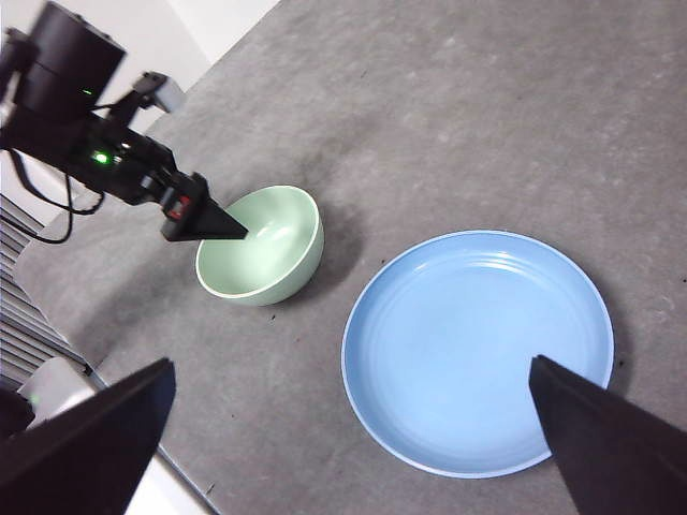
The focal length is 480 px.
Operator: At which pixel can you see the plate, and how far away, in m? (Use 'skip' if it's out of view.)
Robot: (478, 349), 0.377m
